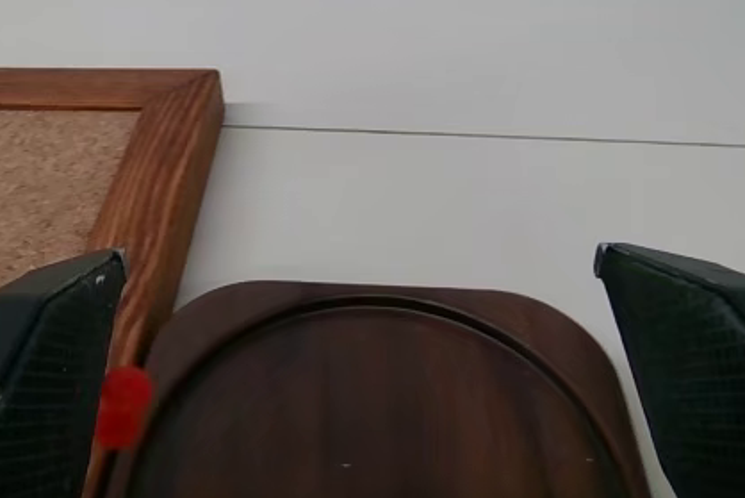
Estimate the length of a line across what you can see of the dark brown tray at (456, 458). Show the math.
True size ≈ 8.9 cm
Opposite edges: (123, 458), (638, 458)
Size in the image = 638 − 123 = 515 px
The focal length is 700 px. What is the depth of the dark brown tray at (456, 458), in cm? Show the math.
Depth = focal length × true size ÷ size in the image = 700 × 8.9 ÷ 515 = 12.1 cm
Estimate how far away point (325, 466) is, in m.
0.122
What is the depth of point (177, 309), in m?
0.155
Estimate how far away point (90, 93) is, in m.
0.196
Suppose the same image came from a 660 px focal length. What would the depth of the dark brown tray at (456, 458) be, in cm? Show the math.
Depth = focal length × true size ÷ size in the image = 660 × 8.9 ÷ 515 = 11.4 cm
